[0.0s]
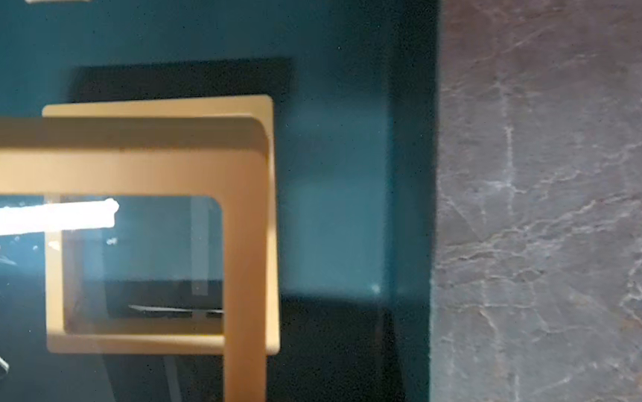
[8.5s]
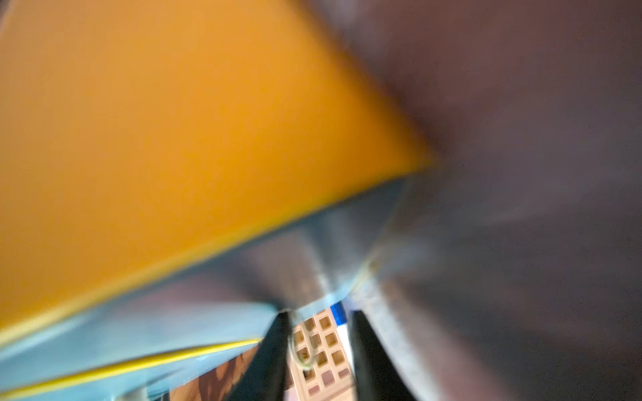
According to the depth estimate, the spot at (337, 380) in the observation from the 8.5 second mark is 28.7 cm from the camera.
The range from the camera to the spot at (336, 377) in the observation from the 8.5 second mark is 28.8 cm.
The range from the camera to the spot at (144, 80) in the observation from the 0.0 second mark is 19.9 cm.
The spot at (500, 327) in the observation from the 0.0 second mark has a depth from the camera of 21.7 cm.
